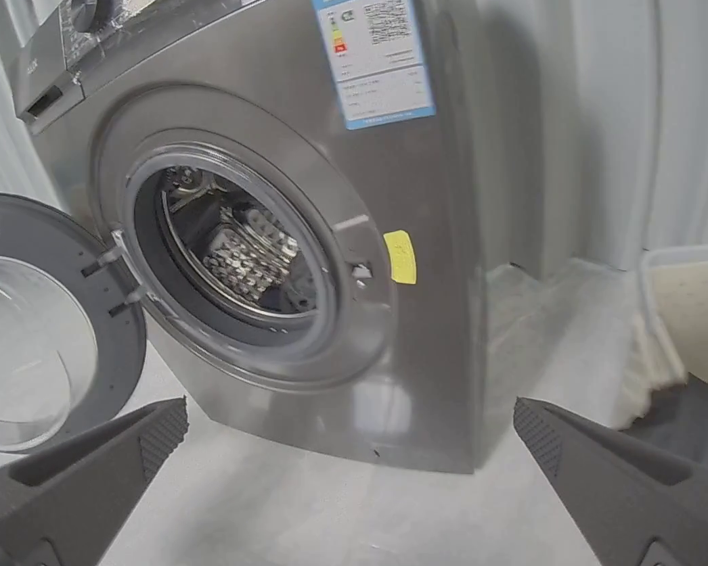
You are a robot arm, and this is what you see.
Based on this photo, what's the distance between the point at <638, 109> and the point at <82, 158>, in mm?
Answer: about 1030 millimetres
Say how far the point at <162, 479> is from the point at <549, 172>. In mm, please.
Answer: about 1119 millimetres
For this image, determine the depth of the point at <638, 109>. In mm, please.
Answer: about 575 millimetres
Say the depth of the point at <162, 479>. In mm, please.
Answer: about 696 millimetres
The point at <549, 172> vs the point at <396, 270>: how much deeper into the scene is the first, in mm?
Answer: about 388 millimetres
is the point at <648, 192> nearer to camera compared to the point at <82, 158>
Answer: nope
